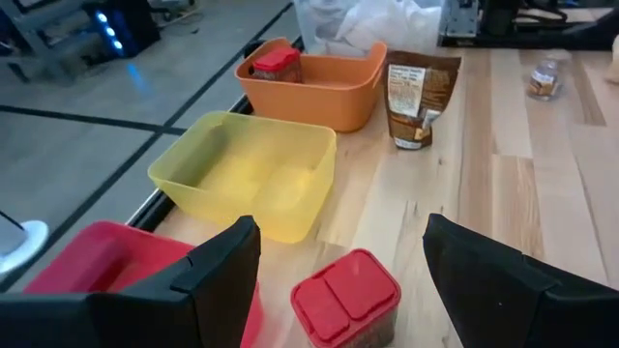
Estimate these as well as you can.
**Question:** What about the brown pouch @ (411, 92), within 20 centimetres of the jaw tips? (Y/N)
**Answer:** N.

